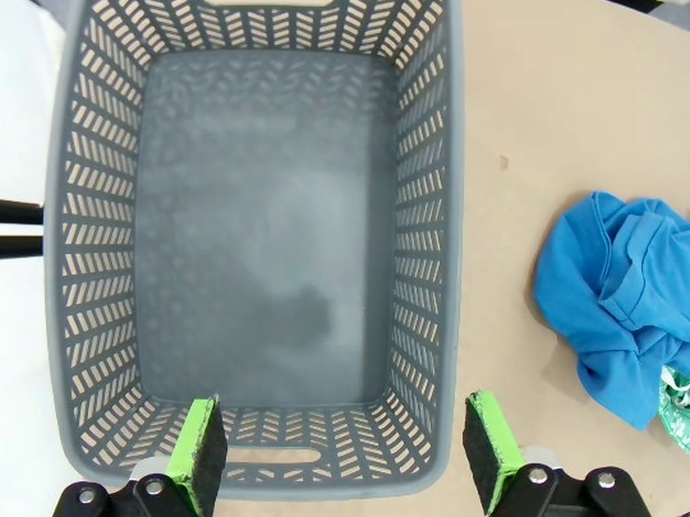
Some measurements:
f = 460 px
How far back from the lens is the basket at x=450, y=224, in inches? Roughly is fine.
9 in
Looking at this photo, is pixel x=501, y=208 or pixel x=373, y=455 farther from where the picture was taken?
pixel x=501, y=208
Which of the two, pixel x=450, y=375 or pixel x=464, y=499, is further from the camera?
pixel x=464, y=499
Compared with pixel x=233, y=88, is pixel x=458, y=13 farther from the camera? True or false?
false
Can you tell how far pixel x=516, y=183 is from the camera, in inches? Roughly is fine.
14 in
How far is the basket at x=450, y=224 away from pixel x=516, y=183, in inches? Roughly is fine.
6 in
